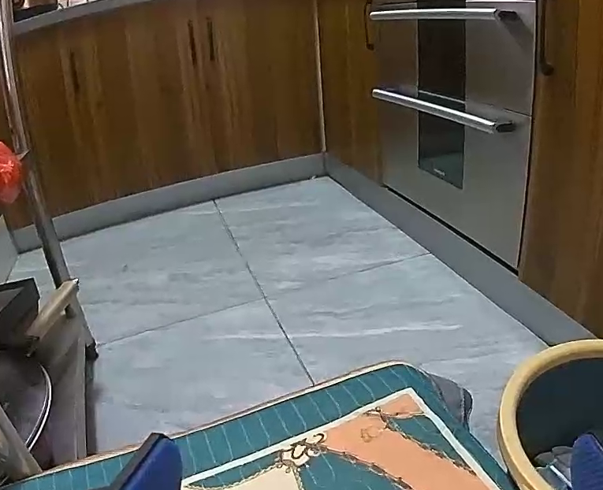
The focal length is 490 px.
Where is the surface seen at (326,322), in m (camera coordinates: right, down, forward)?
(0.051, 0.160, 0.996)

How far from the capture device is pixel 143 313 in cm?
111.7

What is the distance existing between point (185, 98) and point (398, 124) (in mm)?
755

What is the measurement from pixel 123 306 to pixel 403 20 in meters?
0.971

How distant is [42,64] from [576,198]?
5.081 feet

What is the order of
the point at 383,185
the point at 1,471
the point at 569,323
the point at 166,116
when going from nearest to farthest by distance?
the point at 1,471 < the point at 569,323 < the point at 383,185 < the point at 166,116

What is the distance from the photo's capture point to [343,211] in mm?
1535

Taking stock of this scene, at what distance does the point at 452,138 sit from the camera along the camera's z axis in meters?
1.002

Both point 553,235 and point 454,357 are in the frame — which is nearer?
point 553,235

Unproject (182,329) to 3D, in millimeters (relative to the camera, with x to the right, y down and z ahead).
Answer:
(-263, 179, 1031)

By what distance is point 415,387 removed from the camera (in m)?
0.468

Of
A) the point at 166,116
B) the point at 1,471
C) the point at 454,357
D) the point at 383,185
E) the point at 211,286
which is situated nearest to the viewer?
the point at 1,471

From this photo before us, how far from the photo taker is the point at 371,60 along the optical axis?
127.6cm

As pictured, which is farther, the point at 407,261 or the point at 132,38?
the point at 132,38

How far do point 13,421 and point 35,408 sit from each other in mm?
36

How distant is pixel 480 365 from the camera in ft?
2.684

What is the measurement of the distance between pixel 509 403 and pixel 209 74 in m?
1.469

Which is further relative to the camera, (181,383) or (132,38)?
(132,38)

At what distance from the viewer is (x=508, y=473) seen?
35.1 cm

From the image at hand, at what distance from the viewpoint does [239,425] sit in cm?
45.3

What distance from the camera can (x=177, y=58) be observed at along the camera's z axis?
150.9 centimetres

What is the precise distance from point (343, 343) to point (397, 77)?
0.685 meters

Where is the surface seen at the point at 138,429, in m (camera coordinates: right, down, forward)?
(-0.293, 0.310, 0.770)
